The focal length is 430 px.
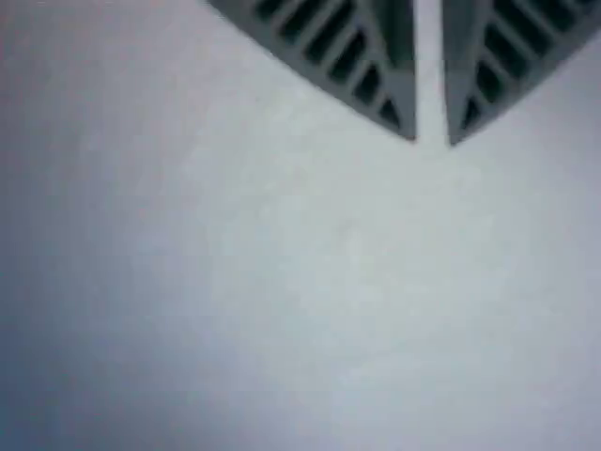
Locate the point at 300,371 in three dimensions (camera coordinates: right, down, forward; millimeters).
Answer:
(4, 60, 169)

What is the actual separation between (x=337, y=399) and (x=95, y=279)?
0.111 meters

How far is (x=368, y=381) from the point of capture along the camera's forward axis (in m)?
0.168

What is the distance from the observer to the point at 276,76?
239 millimetres

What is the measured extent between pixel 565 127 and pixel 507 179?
0.173 feet

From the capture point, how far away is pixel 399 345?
6.89 inches

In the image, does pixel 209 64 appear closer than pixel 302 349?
No

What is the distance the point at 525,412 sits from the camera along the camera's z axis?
0.165 m

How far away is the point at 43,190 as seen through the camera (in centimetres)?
20.0

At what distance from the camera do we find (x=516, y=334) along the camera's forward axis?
0.587 feet

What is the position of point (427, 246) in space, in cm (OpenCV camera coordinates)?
(6.3, 1.2, 19.5)

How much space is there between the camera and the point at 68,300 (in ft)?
0.580

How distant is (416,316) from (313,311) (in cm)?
4.4

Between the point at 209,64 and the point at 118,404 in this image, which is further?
the point at 209,64

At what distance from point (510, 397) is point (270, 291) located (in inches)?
4.05

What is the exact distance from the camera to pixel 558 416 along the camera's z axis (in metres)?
0.165

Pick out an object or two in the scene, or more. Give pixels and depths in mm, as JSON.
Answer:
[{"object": "white paper", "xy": [283, 282], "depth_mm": 185}]

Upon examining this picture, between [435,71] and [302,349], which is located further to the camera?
[435,71]
